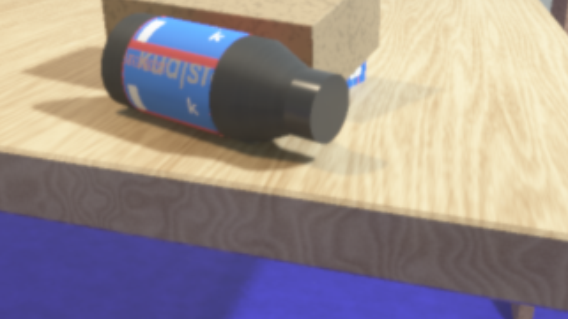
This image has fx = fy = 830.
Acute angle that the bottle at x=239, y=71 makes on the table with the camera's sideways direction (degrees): 35
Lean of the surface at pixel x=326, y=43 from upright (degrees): 0
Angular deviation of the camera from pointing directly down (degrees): 71
